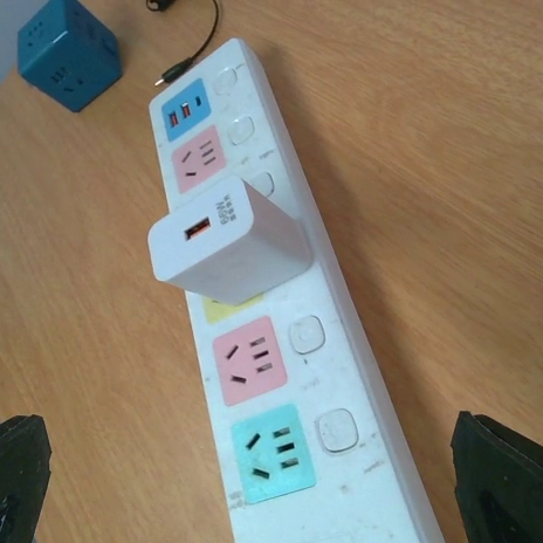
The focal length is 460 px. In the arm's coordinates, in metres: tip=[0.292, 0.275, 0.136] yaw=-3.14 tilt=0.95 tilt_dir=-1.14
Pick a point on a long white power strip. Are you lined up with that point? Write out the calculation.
Long white power strip: pixel (323, 485)
Where the gripper would land if lowered straight down: (376, 451)
Offset right in the picture ≈ -0.022 m
Offset up in the picture ≈ -0.012 m
Picture right, in the arm's axes = (cos(yaw), sin(yaw)) = (cos(-3.14), sin(-3.14)) = (-1.000, -0.002)
Picture up, in the arm's axes = (-sin(yaw), cos(yaw)) = (0.002, -1.000)
Move = offset right × picture right + offset up × picture up = -0.022 × (-1.000, -0.002) + (-0.012) × (0.002, -1.000) = (0.022, 0.012) m
Target = tip + move = (0.292, 0.275) + (0.022, 0.012) = (0.314, 0.287) m
Length of the move = √(0.022² + 0.012²) = 0.025 m
Lined up (within 0.02 m)? 0.025 ≥ 0.02, so no
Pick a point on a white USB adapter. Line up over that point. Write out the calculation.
White USB adapter: pixel (227, 246)
Where the gripper would land if lowered straight down: (376, 451)
Offset right in the picture ≈ -0.034 m
Offset up in the picture ≈ 0.071 m
Picture right, in the arm's axes = (cos(yaw), sin(yaw)) = (cos(-3.14), sin(-3.14)) = (-1.000, -0.002)
Picture up, in the arm's axes = (-sin(yaw), cos(yaw)) = (0.002, -1.000)
Move = offset right × picture right + offset up × picture up = -0.034 × (-1.000, -0.002) + 0.071 × (0.002, -1.000) = (0.034, -0.071) m
Target = tip + move = (0.292, 0.275) + (0.034, -0.071) = (0.326, 0.204) m
Length of the move = √(0.034² + (-0.071)²) = 0.079 m
Lined up already (within 0.02 m)? 0.079 ≥ 0.02, so no
